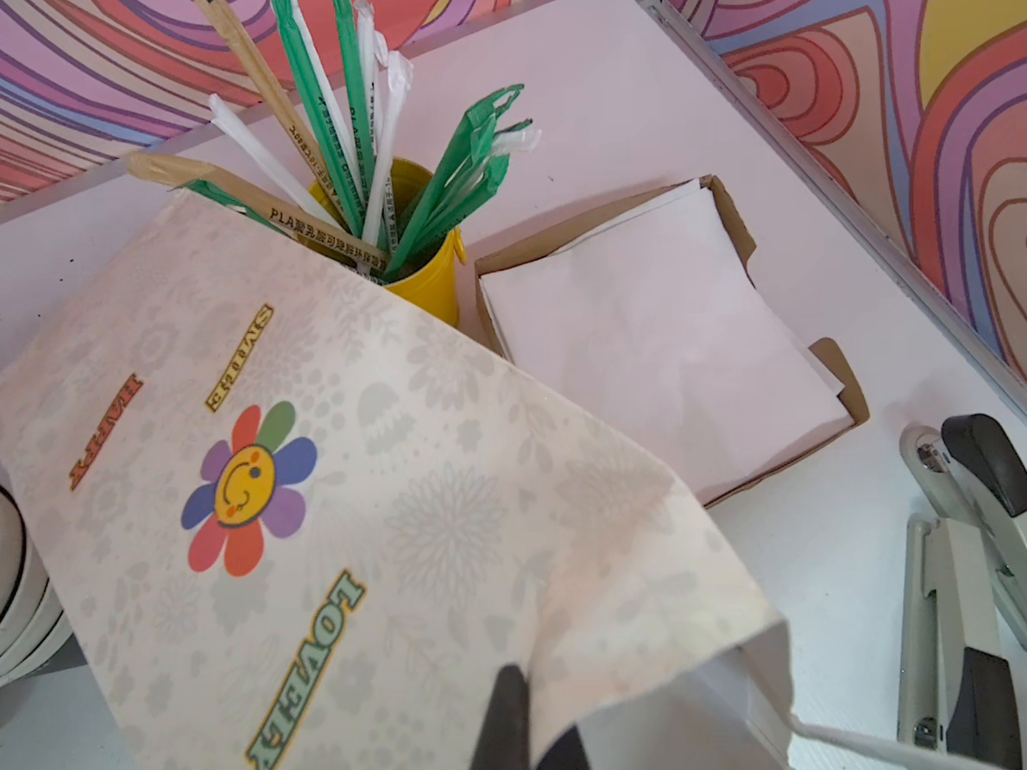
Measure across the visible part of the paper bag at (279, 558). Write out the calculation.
Actual size ≈ 14.3 cm
Opposite edges: (105, 692), (523, 374)
Size in pixels = √((523 − 105)² + (692 − 374)²) = 525 px
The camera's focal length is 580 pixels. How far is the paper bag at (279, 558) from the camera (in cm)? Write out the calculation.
Depth = focal length × actual size / size in pixels = 580 × 14.3 / 525 = 15.8 cm
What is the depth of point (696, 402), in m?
0.401
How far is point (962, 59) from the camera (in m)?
0.452
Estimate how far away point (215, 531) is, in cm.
17.0
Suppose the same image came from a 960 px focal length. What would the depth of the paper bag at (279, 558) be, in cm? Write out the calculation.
Depth = focal length × actual size / size in pixels = 960 × 14.3 / 525 = 26.1 cm
